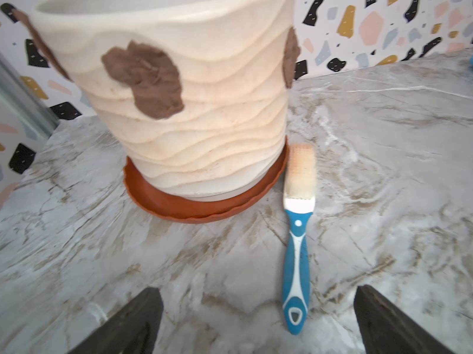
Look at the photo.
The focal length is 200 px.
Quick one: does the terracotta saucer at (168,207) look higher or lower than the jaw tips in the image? In the image, the terracotta saucer at (168,207) appears higher than the jaw tips.
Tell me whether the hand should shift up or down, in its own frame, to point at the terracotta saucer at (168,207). The gripper should go down.
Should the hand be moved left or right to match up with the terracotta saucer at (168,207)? Should be left.
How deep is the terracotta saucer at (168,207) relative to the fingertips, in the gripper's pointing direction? 128 millimetres.
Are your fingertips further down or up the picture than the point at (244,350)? The fingertips are further up in the picture.
